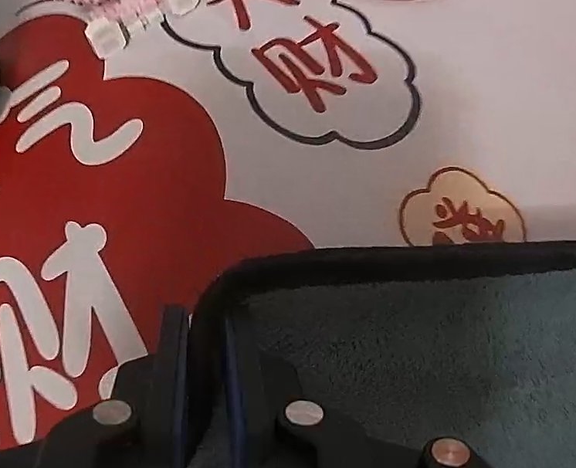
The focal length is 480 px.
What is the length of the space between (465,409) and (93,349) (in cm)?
12.6

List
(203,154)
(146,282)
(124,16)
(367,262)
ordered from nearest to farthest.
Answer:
1. (367,262)
2. (146,282)
3. (203,154)
4. (124,16)

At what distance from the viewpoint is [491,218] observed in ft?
0.560

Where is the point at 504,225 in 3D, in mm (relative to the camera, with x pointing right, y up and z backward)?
(84, 2, -169)

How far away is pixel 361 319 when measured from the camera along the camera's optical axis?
136 mm

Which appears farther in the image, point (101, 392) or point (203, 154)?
point (203, 154)

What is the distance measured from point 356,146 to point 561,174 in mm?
91

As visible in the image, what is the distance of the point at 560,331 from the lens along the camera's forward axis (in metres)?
0.141

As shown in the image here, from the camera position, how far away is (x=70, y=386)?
15.0 centimetres

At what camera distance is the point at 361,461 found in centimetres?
7.1

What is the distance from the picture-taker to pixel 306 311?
13.4 cm

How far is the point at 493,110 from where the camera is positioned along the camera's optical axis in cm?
19.1

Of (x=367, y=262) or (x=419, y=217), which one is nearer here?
(x=367, y=262)

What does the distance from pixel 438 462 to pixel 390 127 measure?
5.63 inches

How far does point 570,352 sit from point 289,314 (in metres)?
0.100

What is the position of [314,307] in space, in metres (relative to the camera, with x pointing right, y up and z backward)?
(0.008, -0.021, -0.135)

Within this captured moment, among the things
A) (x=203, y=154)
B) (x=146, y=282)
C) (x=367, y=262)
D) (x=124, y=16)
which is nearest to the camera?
(x=367, y=262)

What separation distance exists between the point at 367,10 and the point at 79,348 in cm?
20.1

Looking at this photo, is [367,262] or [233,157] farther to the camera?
[233,157]

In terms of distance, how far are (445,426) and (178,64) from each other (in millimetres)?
185

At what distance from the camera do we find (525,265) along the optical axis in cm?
14.6

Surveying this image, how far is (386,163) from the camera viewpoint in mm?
182

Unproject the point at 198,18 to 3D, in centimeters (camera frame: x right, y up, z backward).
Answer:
(-4.2, 10.9, -21.9)
